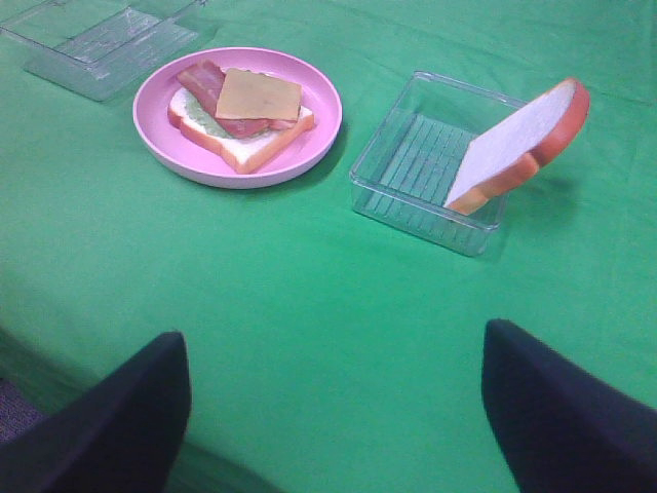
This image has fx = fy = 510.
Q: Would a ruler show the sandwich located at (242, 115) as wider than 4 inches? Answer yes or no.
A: Yes.
